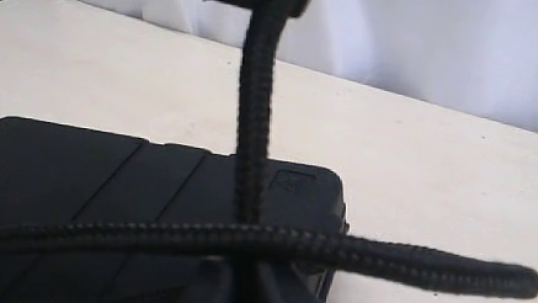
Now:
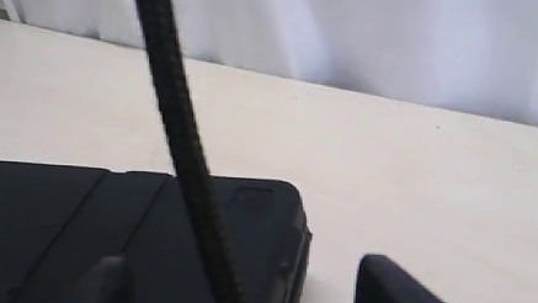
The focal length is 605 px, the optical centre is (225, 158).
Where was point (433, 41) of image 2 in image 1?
[487, 49]
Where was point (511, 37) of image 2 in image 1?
out of view
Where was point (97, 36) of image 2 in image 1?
[140, 16]
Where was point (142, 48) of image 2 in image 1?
[184, 32]
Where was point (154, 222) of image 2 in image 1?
[191, 194]
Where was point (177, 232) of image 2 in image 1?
[214, 206]
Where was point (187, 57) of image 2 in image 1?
[229, 45]
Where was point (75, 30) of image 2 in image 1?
[119, 8]
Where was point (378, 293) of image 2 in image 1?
on the gripper
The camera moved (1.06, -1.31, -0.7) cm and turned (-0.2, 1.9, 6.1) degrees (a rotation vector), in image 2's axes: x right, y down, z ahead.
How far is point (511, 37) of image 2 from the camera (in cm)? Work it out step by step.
Match in image 1: out of view, so can't triangulate
Depth ~ 45.9 cm
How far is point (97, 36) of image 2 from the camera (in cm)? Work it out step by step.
Match in image 1: (140, 16)
Lens distortion: small
Without the rotation = (140, 16) rotated by (0.2, -1.9, -6.1) degrees = (105, 24)
Disparity in y = 24 - 36 = -12 px
Pixels from centre = 24 - 158 = -134 px
Depth = (focal length * move down - pixels from centre * move ahead) / disparity = (605 * (-1.31) - (-134) * (-0.7)) / (-12) = (-792.55 - 93.8) / (-12) = -886.35 / (-12) = 73.9 cm
